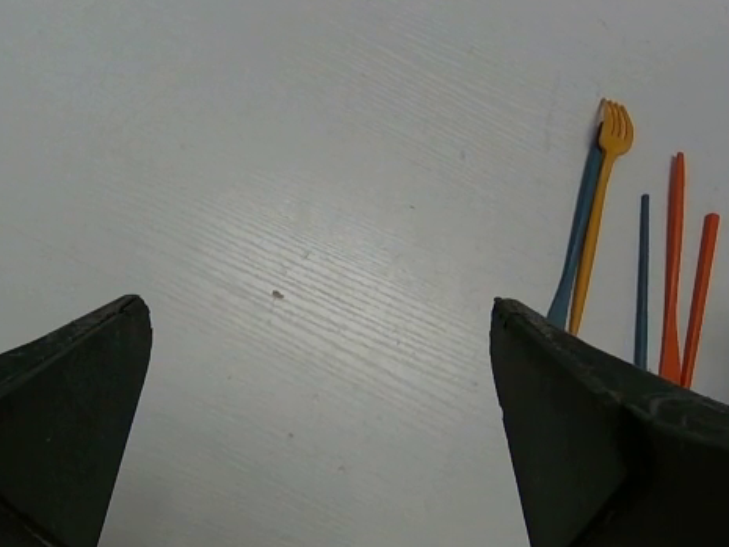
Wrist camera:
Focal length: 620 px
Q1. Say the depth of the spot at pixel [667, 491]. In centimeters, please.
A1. ~7 centimeters

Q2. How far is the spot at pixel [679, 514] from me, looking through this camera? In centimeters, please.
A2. ~7 centimeters

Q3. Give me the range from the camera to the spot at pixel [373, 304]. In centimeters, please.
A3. ~37 centimeters

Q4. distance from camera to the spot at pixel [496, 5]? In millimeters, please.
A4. ~434 millimeters

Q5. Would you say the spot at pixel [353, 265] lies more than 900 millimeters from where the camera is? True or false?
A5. false

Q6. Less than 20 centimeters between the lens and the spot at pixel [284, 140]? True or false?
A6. false

